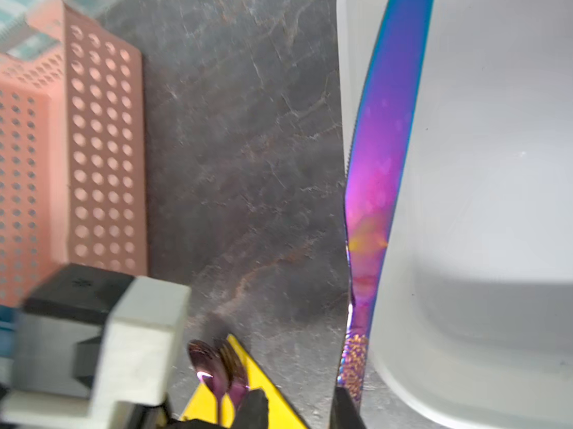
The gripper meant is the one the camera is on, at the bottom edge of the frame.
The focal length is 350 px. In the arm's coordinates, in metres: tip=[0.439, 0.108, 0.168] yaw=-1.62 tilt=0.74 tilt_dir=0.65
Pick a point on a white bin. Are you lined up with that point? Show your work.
White bin: pixel (402, 391)
Going straight down, the gripper lands at: (410, 315)
Offset right in the picture ~ 0.008 m (measured parallel to the ground, though from here the point appears left of the landing spot)
Offset up in the picture ~ -0.023 m
Picture right, in the arm's axes = (cos(yaw), sin(yaw)) = (cos(-1.62), sin(-1.62)) = (-0.049, -0.999)
Picture up, in the arm's axes = (-sin(yaw), cos(yaw)) = (0.999, -0.049)
Move = offset right * picture right + offset up * picture up = 0.008 * (-0.049, -0.999) + (-0.023) * (0.999, -0.049) = (-0.023, -0.007) m
Target = tip + move = (0.439, 0.108) + (-0.023, -0.007) = (0.416, 0.101) m
Distance to move = sqrt((-0.023)**2 + (-0.007)**2) = 0.024 m
Lined up (within 0.02 m)? 0.024 >= 0.02, so no
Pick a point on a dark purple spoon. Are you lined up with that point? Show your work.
Dark purple spoon: pixel (206, 365)
Going straight down, the gripper lands at: (410, 315)
Offset right in the picture ~ -0.166 m
Offset up in the picture ~ -0.052 m
Picture right, in the arm's axes = (cos(yaw), sin(yaw)) = (cos(-1.62), sin(-1.62)) = (-0.049, -0.999)
Picture up, in the arm's axes = (-sin(yaw), cos(yaw)) = (0.999, -0.049)
Move = offset right * picture right + offset up * picture up = -0.166 * (-0.049, -0.999) + (-0.052) * (0.999, -0.049) = (-0.044, 0.168) m
Target = tip + move = (0.439, 0.108) + (-0.044, 0.168) = (0.395, 0.276) m
Distance to move = sqrt((-0.044)**2 + 0.168**2) = 0.174 m
Lined up (within 0.02 m)? 0.174 >= 0.02, so no
